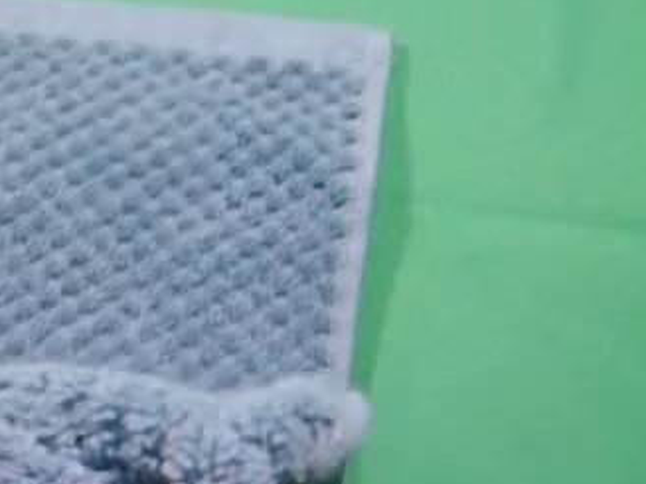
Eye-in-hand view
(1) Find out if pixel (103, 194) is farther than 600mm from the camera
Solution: Nope
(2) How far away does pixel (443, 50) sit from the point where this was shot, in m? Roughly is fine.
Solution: 0.32m or so.
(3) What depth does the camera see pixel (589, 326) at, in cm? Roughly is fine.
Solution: 29cm.
